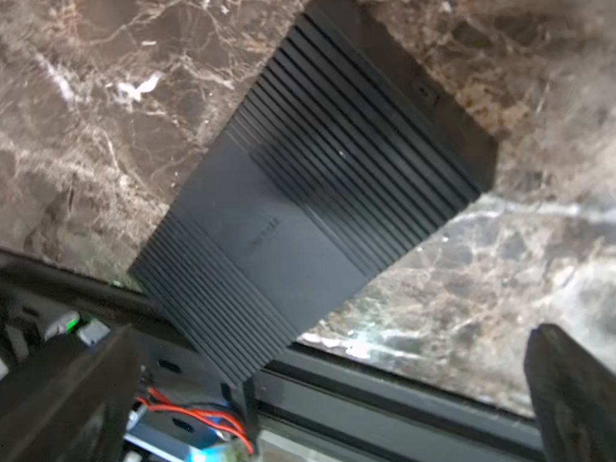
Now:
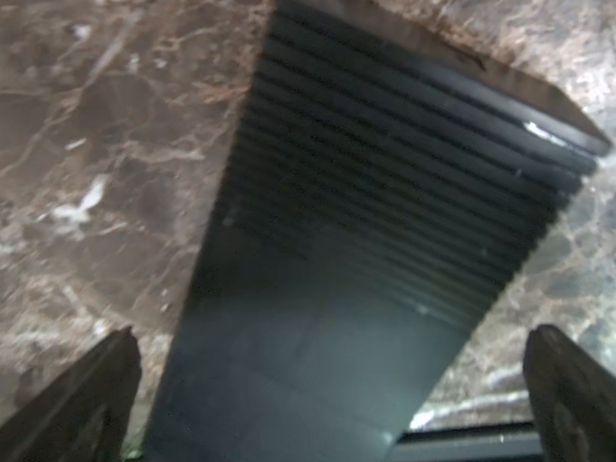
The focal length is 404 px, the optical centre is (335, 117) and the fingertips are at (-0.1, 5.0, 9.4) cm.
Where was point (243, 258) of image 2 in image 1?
[237, 168]
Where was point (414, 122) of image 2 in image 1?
[371, 121]
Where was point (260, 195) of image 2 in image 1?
[258, 130]
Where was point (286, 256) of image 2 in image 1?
[265, 177]
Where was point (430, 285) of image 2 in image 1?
[353, 235]
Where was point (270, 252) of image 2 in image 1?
[255, 171]
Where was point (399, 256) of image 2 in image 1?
[337, 207]
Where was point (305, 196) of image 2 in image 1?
[288, 142]
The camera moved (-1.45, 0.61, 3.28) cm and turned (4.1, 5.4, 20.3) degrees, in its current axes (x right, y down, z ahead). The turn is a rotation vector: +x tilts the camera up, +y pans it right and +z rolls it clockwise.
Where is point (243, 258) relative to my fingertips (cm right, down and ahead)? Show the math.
Match in image 1: (237, 168)
Lens distortion: small, but non-square pixels can throw off triangulation
Depth by eye ≈ 9.9 cm
Right of the camera ≈ -2.2 cm
Down from the camera ≈ 3.2 cm
Offset = (right, down, depth) - fingertips = (-2.2, 3.2, 9.9) - (-0.1, 5.0, 9.4) = (-2.1, -1.8, 0.5) cm
Between the fingers? maybe
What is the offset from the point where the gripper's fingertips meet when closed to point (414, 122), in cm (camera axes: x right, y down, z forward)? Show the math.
Match in image 1: (371, 121)
Lens distortion: small
With the camera's turn undone = (371, 121) rotated by (-4.1, -5.4, -20.3) degrees = (338, 143)
Disparity in x = 338 - 414 = -76 px
Pixels from centre = 338 - 335 = 3 px
Depth = (focal length * move right - pixels from centre * move ahead) / disparity = (404 * (-1.45) - 3 * 3.28) / (-76) = (-585.8 - 9.84) / (-76) = -595.64 / (-76) = 7.8 cm
Right of the camera = (x - centre x) * depth / focal length = (414 - 335) * 7.8 / 404 = 1.5 cm
Down from the camera = (y - centre y) * depth / focal length = (122 - 117) * 7.8 / 404 = 0.1 cm
Offset = (right, down, depth) - fingertips = (1.5, 0.1, 7.8) - (-0.1, 5.0, 9.4) = (1.6, -4.9, -1.6) cm
Between the fingers? no
